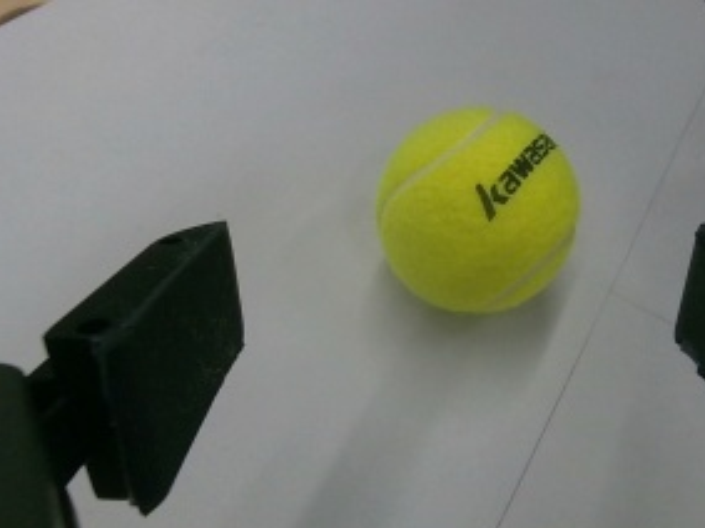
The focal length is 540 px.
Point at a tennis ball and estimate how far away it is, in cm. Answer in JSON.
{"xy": [479, 195], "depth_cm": 14.8}
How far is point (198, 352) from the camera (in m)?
0.085
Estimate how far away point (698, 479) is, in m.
0.176
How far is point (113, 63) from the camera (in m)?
0.247
